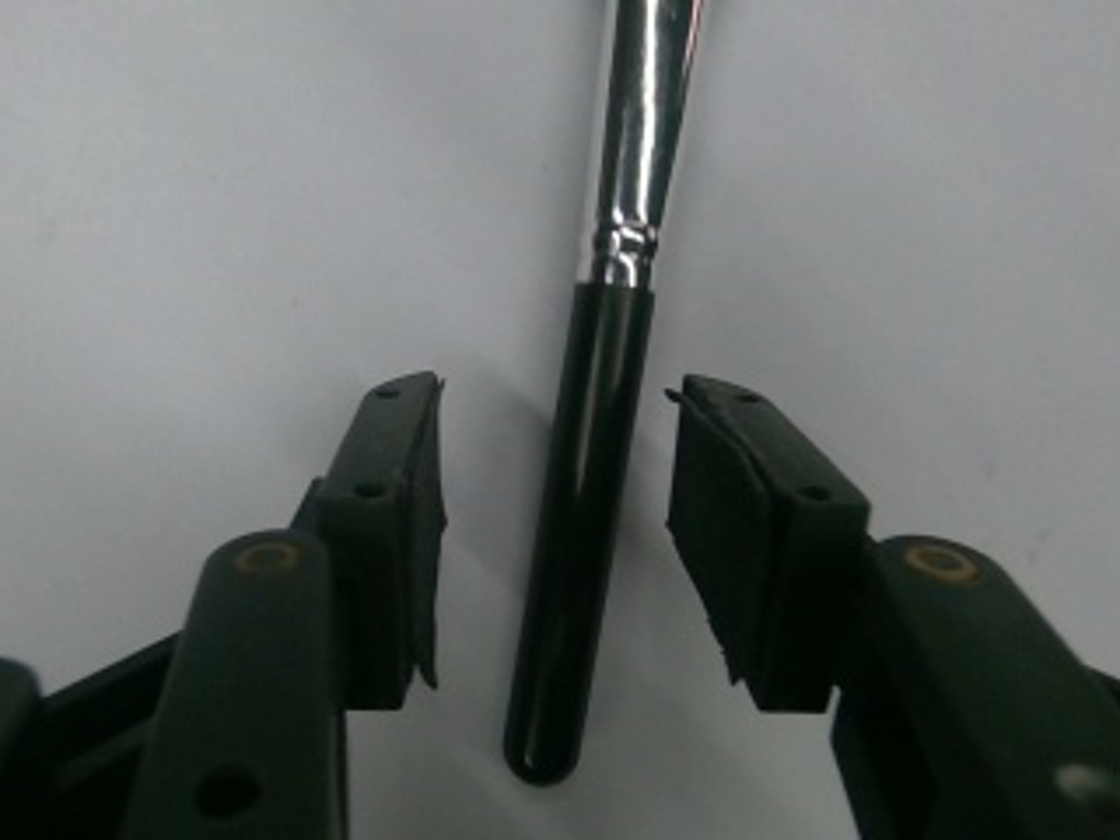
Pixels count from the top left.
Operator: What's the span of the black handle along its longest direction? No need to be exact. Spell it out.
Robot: seventy-two millimetres
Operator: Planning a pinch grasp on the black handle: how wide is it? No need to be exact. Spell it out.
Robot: eleven millimetres
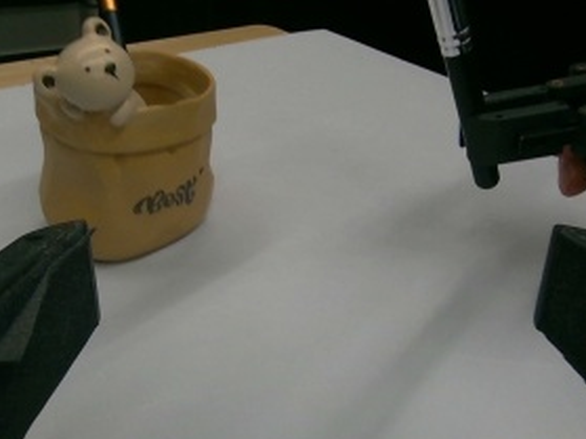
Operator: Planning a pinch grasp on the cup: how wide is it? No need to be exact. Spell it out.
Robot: seventy-two millimetres
